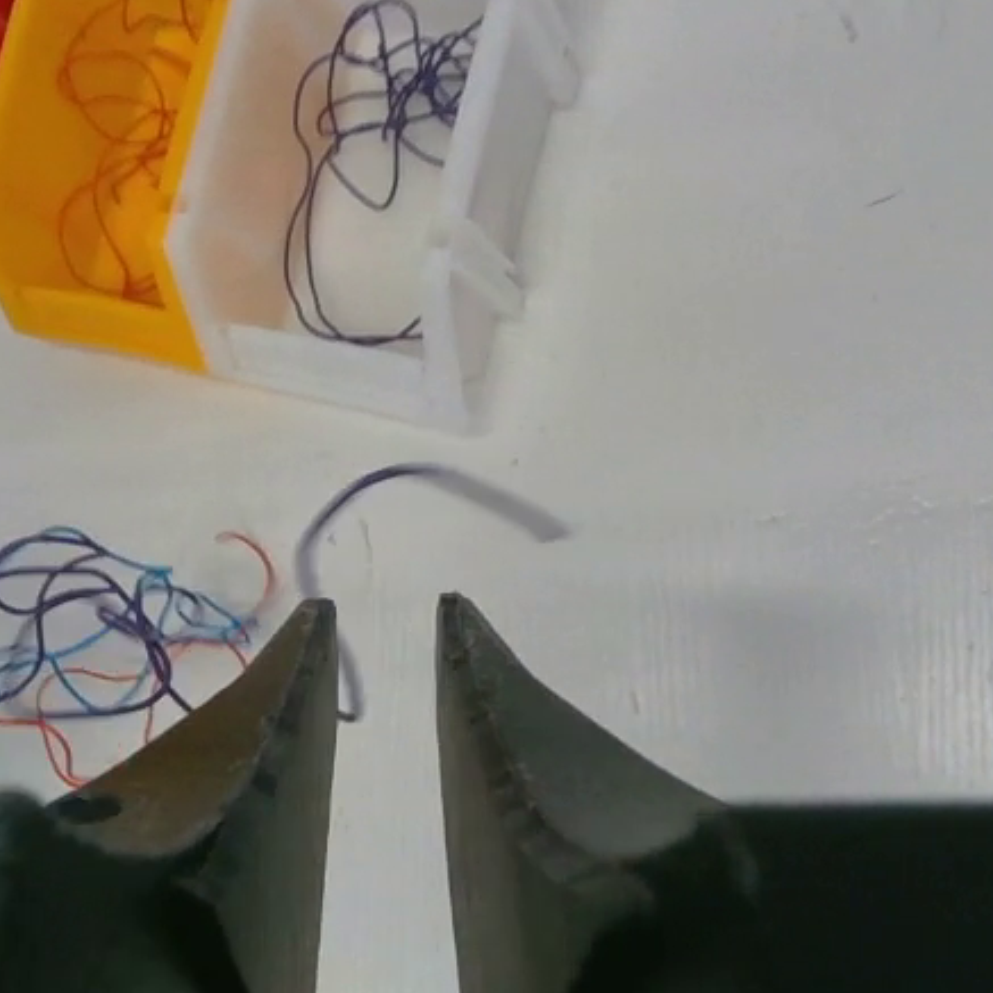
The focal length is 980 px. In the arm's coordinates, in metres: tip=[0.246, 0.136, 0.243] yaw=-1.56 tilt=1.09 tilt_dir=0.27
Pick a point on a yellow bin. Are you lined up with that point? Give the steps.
Yellow bin: pixel (105, 57)
Spot straight below the gripper: (669, 632)
Gap right in the image ~ -0.243 m
Gap up in the image ~ 0.272 m
Image right, in the arm's axes = (cos(yaw), sin(yaw)) = (cos(-1.56), sin(-1.56)) = (0.011, -1.000)
Image up, in the arm's axes = (-sin(yaw), cos(yaw)) = (1.000, 0.011)
Move = gap right * image right + gap up * image up = -0.243 * (0.011, -1.000) + 0.272 * (1.000, 0.011) = (0.269, 0.246) m
Goal = tip + move = (0.246, 0.136) + (0.269, 0.246) = (0.515, 0.382) m
Distance to move = sqrt(0.269**2 + 0.246**2) = 0.365 m
Lined up (within 0.02 m)? 0.365 >= 0.02, so no
